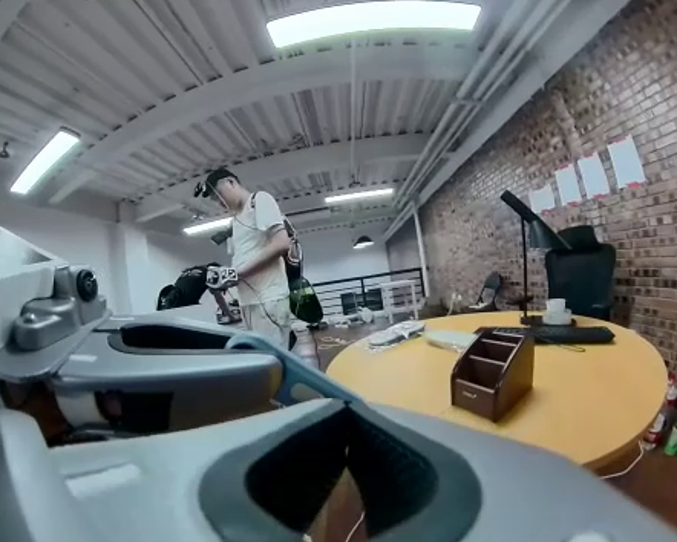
In this picture, how far from the camera is the spot at <421, 230> in m? Roughly is fine. Answer: 5.2 m
Looking at this photo, would you say the spot at <527, 383> is nearer to the camera than the spot at <451, 333>? Answer: yes
Is the spot at <457, 196> out past 1.6 m from the camera? Answer: yes
please estimate depth for the spot at <235, 97>
(in m) Roughly is fine. Answer: 1.7 m
Order the spot at <425, 201> and the spot at <452, 210> by distance to the camera: which is closest? Answer: the spot at <452, 210>
